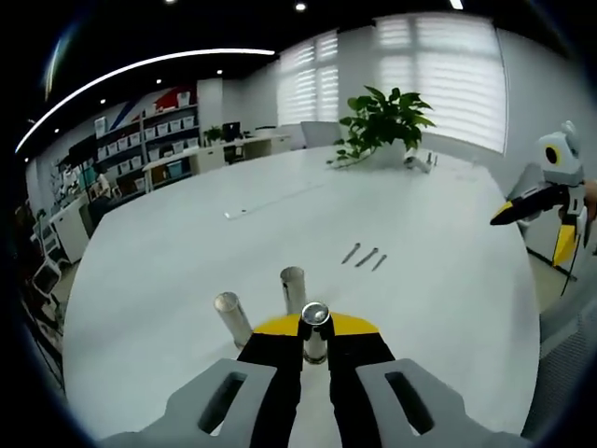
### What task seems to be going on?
Picking up or placing metal cylinders

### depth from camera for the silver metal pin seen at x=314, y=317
93 millimetres

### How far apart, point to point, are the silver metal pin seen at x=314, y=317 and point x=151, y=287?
267 millimetres

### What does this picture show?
A fisheye view shows a black, grey and yellow gripper holding a shiny metal cylinder over a white table, with similar cylinders, small metal pieces and a leafy plant also on it.

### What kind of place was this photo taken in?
It was taken in an indoor office or lab-like room.

